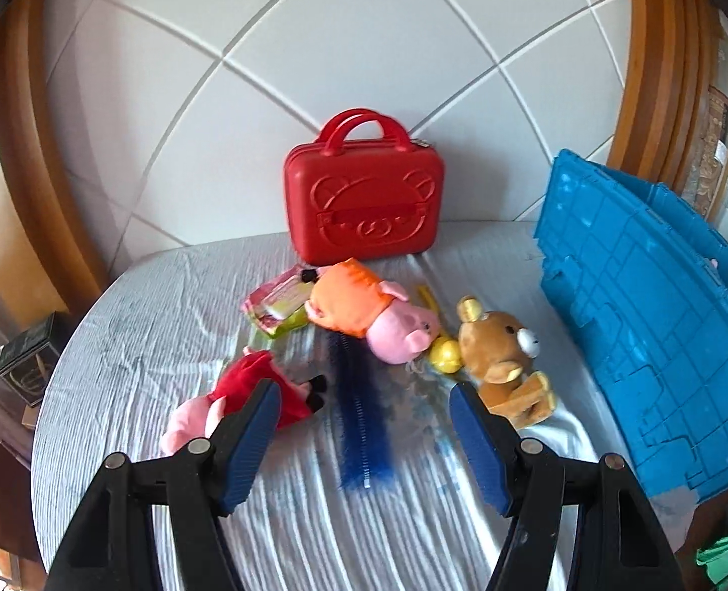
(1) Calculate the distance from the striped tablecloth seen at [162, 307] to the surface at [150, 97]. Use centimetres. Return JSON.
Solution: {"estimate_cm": 44.5}
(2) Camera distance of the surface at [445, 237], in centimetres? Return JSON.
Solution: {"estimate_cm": 71.4}
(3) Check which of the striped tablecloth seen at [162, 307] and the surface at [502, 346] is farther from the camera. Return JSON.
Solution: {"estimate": "striped tablecloth seen at [162, 307]"}
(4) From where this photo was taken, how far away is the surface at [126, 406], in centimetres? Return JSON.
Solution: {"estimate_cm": 36.2}
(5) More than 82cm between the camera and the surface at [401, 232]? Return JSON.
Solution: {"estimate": false}
